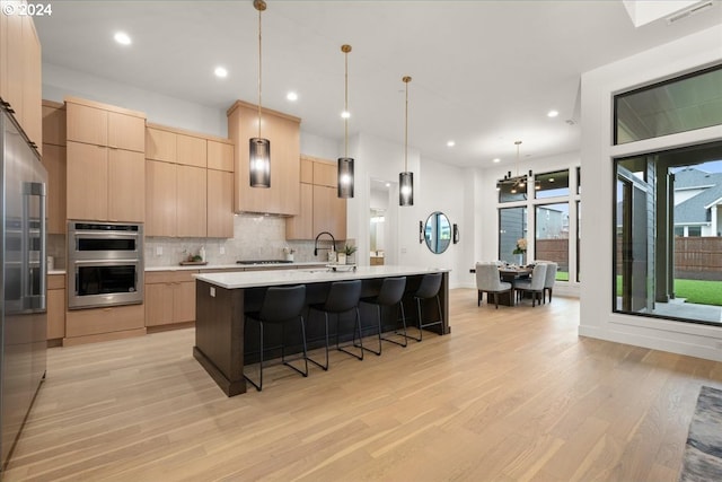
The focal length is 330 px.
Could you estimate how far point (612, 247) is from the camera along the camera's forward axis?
4.26 m

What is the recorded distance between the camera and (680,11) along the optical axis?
128 inches

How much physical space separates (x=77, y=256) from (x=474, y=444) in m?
4.70

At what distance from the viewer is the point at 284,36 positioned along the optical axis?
3.69 meters

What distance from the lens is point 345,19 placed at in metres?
3.42

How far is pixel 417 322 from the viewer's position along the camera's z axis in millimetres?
4824

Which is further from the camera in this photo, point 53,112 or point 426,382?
point 53,112

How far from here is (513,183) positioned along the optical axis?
7.77m

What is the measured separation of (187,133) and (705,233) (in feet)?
22.8

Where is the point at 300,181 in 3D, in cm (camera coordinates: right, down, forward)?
(-113, -112, 619)

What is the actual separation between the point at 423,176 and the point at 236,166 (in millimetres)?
4929

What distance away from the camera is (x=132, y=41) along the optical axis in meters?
3.79

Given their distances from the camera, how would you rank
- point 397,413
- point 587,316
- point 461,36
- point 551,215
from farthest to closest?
1. point 551,215
2. point 587,316
3. point 461,36
4. point 397,413

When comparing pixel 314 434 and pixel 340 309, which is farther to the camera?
pixel 340 309

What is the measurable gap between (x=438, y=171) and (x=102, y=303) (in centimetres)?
777

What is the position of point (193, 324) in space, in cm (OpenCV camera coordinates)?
(-252, 126, 497)

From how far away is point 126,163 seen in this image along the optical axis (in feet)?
14.4

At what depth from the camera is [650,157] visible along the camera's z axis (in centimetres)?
413

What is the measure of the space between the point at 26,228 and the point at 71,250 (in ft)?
7.48

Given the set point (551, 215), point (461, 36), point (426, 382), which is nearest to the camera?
point (426, 382)

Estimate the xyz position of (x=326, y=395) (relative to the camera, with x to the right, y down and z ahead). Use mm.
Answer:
(-284, 1274, 2725)

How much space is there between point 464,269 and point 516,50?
6.60 metres

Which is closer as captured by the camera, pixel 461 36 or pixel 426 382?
pixel 426 382
